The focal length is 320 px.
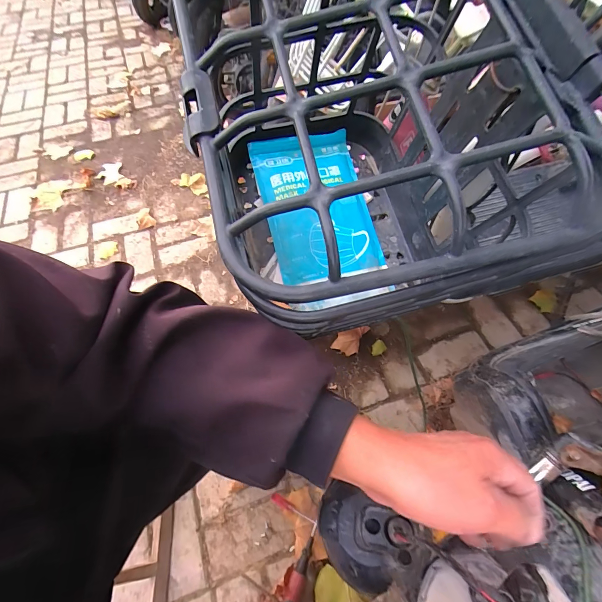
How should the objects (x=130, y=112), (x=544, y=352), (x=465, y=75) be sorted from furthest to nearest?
1. (x=130, y=112)
2. (x=544, y=352)
3. (x=465, y=75)

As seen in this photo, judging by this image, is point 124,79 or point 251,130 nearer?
point 251,130

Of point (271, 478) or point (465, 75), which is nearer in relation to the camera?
point (271, 478)

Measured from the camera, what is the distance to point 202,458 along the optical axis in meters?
0.264

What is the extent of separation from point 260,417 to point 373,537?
0.255 m

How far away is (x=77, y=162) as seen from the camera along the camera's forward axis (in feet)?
4.468

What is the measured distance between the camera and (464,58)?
0.636ft

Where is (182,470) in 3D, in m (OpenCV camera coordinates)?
(-0.122, 0.175, 0.333)

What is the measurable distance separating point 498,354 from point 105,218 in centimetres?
129.9

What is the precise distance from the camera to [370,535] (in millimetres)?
366

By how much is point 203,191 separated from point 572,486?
4.186 feet

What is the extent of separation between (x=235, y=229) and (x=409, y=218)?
0.289 metres

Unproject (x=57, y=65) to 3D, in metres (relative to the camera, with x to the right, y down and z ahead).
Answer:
(-1.381, -1.334, 1.832)

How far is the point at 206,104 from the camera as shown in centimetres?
21.9

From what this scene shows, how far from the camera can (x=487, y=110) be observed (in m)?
0.276

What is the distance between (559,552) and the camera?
0.357 m

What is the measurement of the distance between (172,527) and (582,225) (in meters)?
0.827

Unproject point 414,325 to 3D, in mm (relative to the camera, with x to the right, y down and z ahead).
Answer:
(313, 67, 892)

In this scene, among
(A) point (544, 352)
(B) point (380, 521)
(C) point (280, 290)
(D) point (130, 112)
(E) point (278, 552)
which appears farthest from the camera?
(D) point (130, 112)

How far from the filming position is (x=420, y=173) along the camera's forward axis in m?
0.181

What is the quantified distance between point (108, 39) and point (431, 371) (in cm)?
259.4

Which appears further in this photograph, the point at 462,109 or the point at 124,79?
the point at 124,79

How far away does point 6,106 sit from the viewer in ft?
5.318
